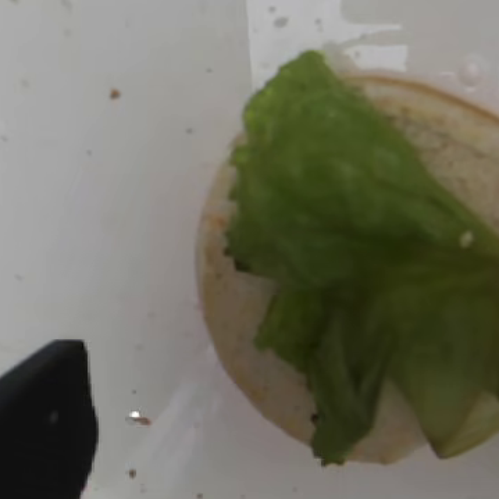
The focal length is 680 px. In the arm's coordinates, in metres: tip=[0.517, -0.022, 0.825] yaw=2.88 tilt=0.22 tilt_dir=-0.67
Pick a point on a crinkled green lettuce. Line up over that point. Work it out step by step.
Crinkled green lettuce: pixel (366, 270)
Spot straight below the gripper: (349, 337)
Offset right in the image ≈ 0.003 m
Offset up in the image ≈ 0.015 m
Image right, in the arm's axes = (cos(yaw), sin(yaw)) = (cos(2.88), sin(2.88)) = (-0.966, 0.259)
Image up, in the arm's axes = (-sin(yaw), cos(yaw)) = (-0.259, -0.966)
Move = offset right * image right + offset up * image up = 0.003 * (-0.966, 0.259) + 0.015 * (-0.259, -0.966) = (-0.007, -0.014) m
Goal = tip + move = (0.517, -0.022) + (-0.007, -0.014) = (0.510, -0.036) m
Length of the move = sqrt((-0.007)^2 + (-0.014)^2) = 0.016 m
Lined up before moving (within 0.02 m)? 0.016 < 0.02, so yes
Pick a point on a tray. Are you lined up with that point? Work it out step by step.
Tray: pixel (47, 102)
Spot straight below the gripper: (349, 337)
Offset right in the image ≈ -0.078 m
Offset up in the image ≈ 0.042 m
Image right, in the arm's axes = (cos(yaw), sin(yaw)) = (cos(2.88), sin(2.88)) = (-0.966, 0.259)
Image up, in the arm's axes = (-sin(yaw), cos(yaw)) = (-0.259, -0.966)
Move = offset right * image right + offset up * image up = -0.078 * (-0.966, 0.259) + 0.042 * (-0.259, -0.966) = (0.064, -0.061) m
Goal = tip + move = (0.517, -0.022) + (0.064, -0.061) = (0.581, -0.083) m
Length of the move = sqrt(0.064^2 + (-0.061)^2) = 0.088 m
Lined up (within 0.02 m)? 0.088 >= 0.02, so no
